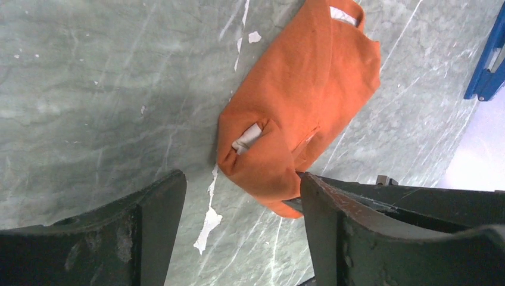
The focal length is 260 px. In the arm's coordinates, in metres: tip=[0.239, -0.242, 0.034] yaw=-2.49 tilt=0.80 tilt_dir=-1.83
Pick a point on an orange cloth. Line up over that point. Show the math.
Orange cloth: pixel (311, 83)
Where the gripper would land: (232, 168)
Offset right in the picture: about 0.060 m
Offset up in the picture: about 0.045 m
Picture right, in the arm's axes = (cos(yaw), sin(yaw)) = (cos(-2.49), sin(-2.49)) = (-0.795, -0.606)
Picture up, in the arm's axes = (-sin(yaw), cos(yaw)) = (0.606, -0.795)
Move = offset right * picture right + offset up * picture up = 0.060 * (-0.795, -0.606) + 0.045 * (0.606, -0.795) = (-0.020, -0.072) m
New position = tip + move = (0.239, -0.242) + (-0.020, -0.072) = (0.219, -0.314) m
Length of the move = sqrt((-0.020)^2 + (-0.072)^2) = 0.075 m
Lined up before the move (within 0.02 m)? 0.075 >= 0.02, so no
